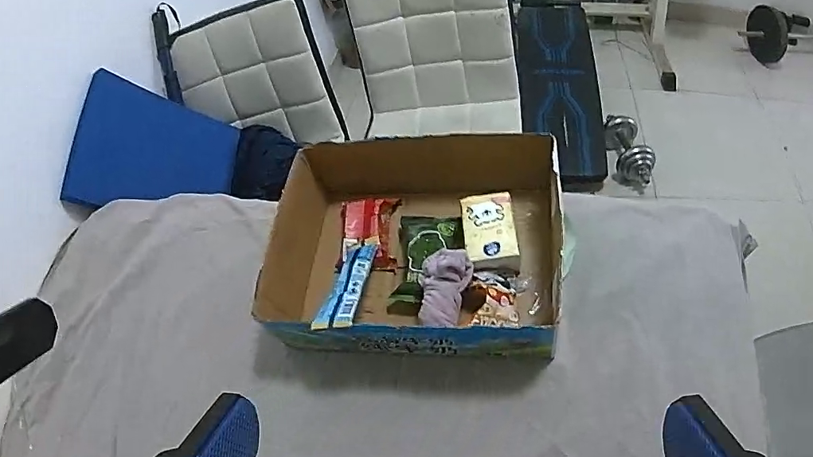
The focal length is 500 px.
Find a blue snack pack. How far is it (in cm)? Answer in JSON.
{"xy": [348, 291], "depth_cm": 52.2}
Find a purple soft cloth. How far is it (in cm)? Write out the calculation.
Position in the image: (443, 287)
Opposite edges: (443, 326), (448, 248)
Span in the image = sqrt((448 - 443)**2 + (326 - 248)**2) = 78 px
True span ~ 8.5 cm
Distance = focal length * true span / span in the image = 500 * 8.5 / 78 = 54.5 cm
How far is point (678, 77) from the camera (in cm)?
180.1
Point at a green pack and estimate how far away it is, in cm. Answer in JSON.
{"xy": [424, 248], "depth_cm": 60.2}
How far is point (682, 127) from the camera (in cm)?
164.4
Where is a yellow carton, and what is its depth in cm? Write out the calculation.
Position in the image: (489, 228)
Opposite edges: (463, 237), (516, 230)
Span in the image = sqrt((516 - 463)**2 + (237 - 230)**2) = 53 px
True span ~ 6.3 cm
Distance = focal length * true span / span in the image = 500 * 6.3 / 53 = 59.4 cm
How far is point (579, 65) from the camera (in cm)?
163.4
